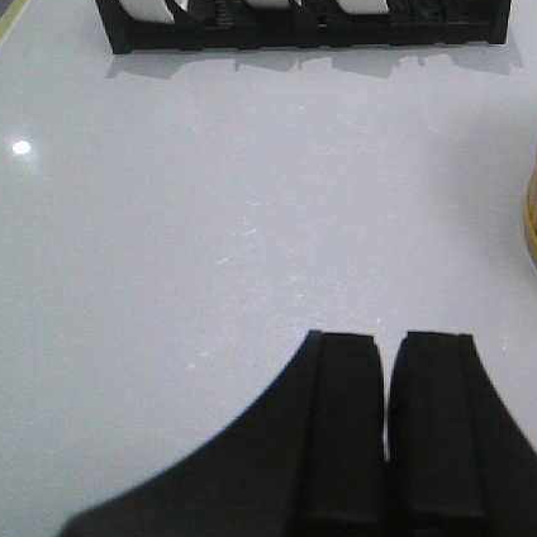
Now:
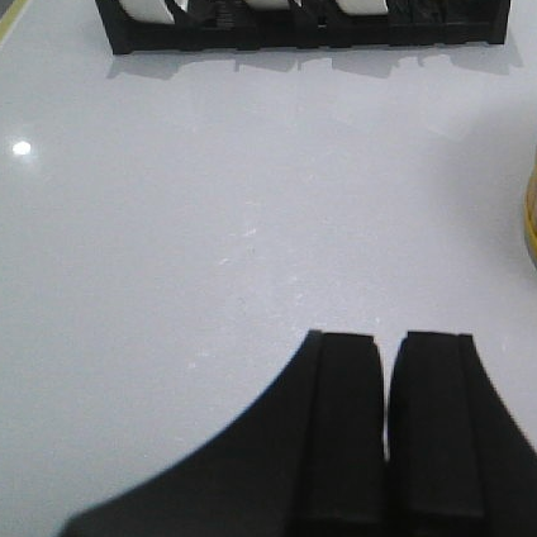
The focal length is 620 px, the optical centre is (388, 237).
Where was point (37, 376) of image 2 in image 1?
[37, 376]
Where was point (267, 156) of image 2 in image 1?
[268, 156]
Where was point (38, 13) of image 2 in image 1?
[38, 12]
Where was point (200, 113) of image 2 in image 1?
[200, 112]
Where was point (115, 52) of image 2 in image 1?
[115, 51]
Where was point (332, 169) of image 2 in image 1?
[332, 168]
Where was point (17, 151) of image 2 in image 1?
[16, 150]
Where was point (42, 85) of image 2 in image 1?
[42, 84]
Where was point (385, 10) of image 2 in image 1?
[386, 10]
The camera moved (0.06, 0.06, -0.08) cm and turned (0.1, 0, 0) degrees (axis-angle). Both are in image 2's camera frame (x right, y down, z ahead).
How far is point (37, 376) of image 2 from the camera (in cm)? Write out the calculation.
Match in image 1: (37, 376)
Lens distortion: small
Without the rotation = (37, 376) rotated by (-0.1, 0, 0) degrees = (37, 377)
Parallax in y = 377 − 376 = 1 px, too small to triangulate
Estimated depth ≈ 38.0 cm
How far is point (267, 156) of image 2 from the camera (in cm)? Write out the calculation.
Match in image 1: (268, 156)
Lens distortion: small
Without the rotation = (268, 156) rotated by (-0.1, 0, 0) degrees = (268, 157)
Parallax in x = 268 − 267 = 1 px, too small to triangulate
Estimated depth ≈ 52.7 cm
